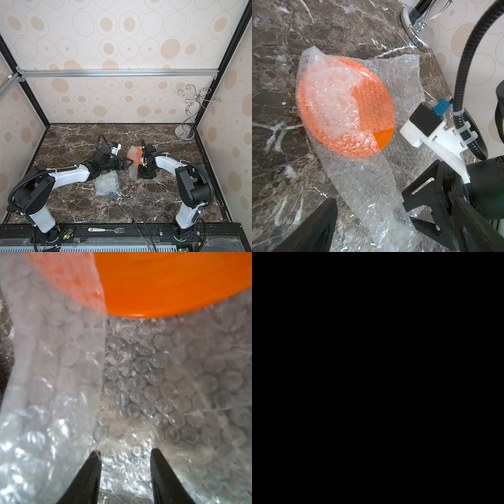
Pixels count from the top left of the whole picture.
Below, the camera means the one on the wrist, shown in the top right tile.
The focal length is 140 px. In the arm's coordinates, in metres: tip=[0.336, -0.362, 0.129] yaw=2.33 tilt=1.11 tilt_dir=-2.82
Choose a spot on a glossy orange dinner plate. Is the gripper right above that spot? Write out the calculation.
Glossy orange dinner plate: at (383, 137)
Spot straight below the gripper: (333, 205)
Gap right in the image ≈ 0.057 m
Gap up in the image ≈ 0.093 m
Image right, in the arm's axes = (cos(yaw), sin(yaw)) = (cos(2.33), sin(2.33)) = (-0.688, 0.725)
Image up, in the arm's axes = (-sin(yaw), cos(yaw)) = (-0.725, -0.688)
Move = gap right × image right + gap up × image up = 0.057 × (-0.688, 0.725) + 0.093 × (-0.725, -0.688) = (-0.107, -0.023) m
Goal = tip + move = (0.336, -0.362) + (-0.107, -0.023) = (0.229, -0.385) m
Length of the move = √((-0.107)² + (-0.023)²) = 0.109 m
Lined up (within 0.02 m)? 0.109 ≥ 0.02, so no
